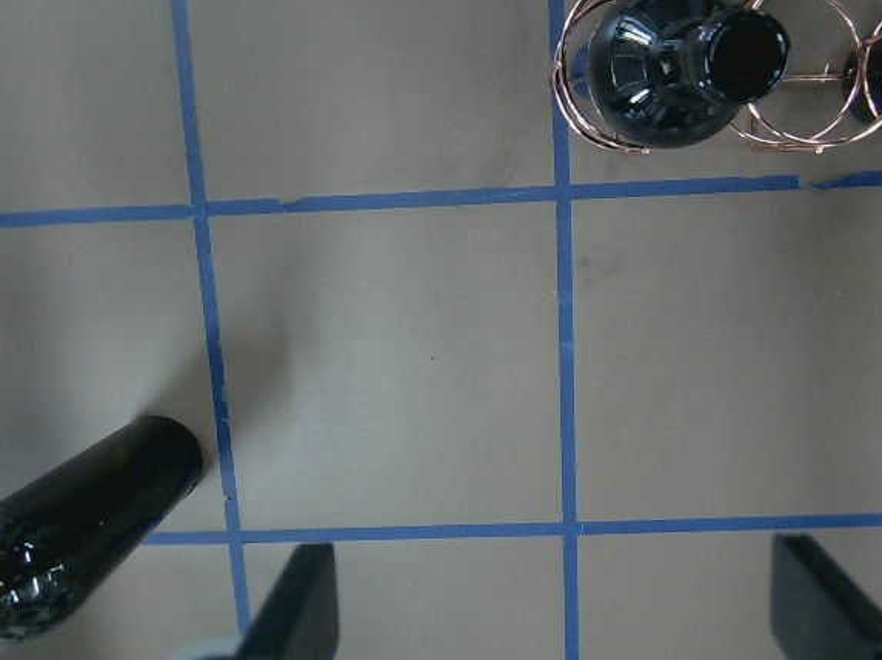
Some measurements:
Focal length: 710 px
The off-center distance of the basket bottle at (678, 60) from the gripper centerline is 5.2cm right.
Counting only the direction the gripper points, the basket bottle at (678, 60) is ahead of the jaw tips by 10.5cm.
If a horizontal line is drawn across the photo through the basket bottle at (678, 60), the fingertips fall below it.
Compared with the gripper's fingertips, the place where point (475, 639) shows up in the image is lower.
